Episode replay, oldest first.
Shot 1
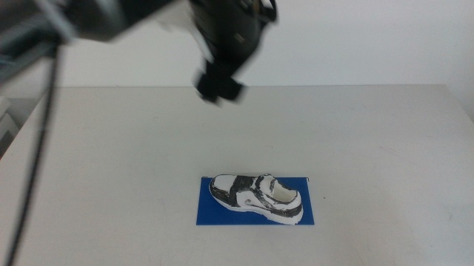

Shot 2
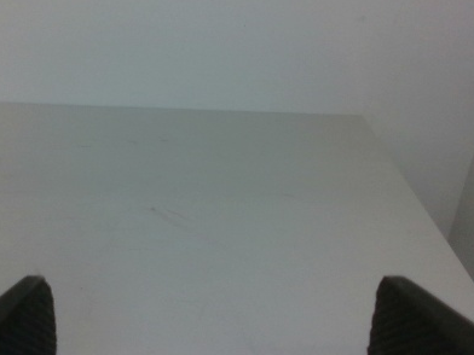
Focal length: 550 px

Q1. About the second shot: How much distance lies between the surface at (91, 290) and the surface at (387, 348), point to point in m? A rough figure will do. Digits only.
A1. 0.28

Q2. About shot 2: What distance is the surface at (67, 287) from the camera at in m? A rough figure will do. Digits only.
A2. 0.36

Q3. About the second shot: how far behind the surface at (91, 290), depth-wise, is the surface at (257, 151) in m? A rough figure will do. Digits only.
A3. 0.21

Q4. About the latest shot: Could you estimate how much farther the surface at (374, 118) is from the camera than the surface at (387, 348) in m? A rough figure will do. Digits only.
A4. 0.56

